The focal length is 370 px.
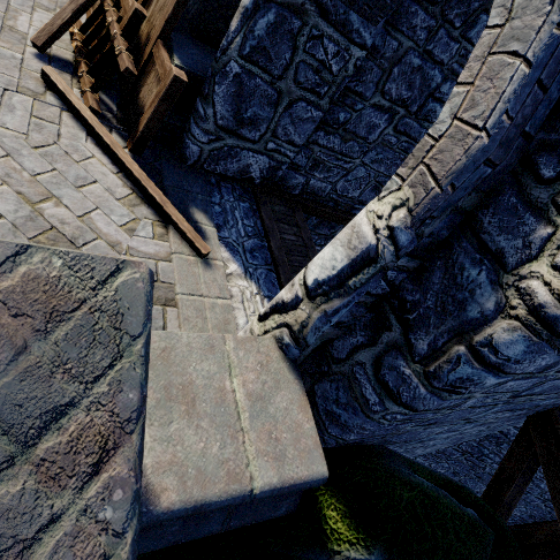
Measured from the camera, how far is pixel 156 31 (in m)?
4.47

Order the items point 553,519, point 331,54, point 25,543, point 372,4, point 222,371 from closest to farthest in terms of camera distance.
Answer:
1. point 25,543
2. point 222,371
3. point 372,4
4. point 331,54
5. point 553,519

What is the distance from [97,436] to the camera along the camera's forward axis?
38.7 inches

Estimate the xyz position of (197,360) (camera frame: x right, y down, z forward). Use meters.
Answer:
(-0.50, 0.49, 2.20)

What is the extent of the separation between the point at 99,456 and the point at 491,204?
6.43 ft

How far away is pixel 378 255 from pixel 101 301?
4.76ft

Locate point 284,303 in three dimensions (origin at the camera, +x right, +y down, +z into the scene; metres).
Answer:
(0.02, 0.17, 2.61)

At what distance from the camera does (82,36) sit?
521 cm

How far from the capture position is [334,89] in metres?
4.65

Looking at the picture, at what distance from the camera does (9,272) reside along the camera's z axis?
3.09 feet

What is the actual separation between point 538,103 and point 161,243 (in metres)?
3.36

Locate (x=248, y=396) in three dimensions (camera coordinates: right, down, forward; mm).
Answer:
(-200, 728, 2245)

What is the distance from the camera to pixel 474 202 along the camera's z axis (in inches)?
74.9

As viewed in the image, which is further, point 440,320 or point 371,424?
point 371,424

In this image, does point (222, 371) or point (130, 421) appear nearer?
point (130, 421)

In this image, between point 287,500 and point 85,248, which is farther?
point 85,248

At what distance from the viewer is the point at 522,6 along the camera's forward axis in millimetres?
1617

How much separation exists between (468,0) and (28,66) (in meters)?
5.19

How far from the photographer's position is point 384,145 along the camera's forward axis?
5.80 m

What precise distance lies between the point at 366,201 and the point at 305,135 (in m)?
2.13

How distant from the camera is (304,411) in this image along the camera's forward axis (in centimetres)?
242

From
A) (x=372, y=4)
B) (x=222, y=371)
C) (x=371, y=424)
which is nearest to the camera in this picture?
(x=222, y=371)

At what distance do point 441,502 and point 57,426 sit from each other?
298 cm
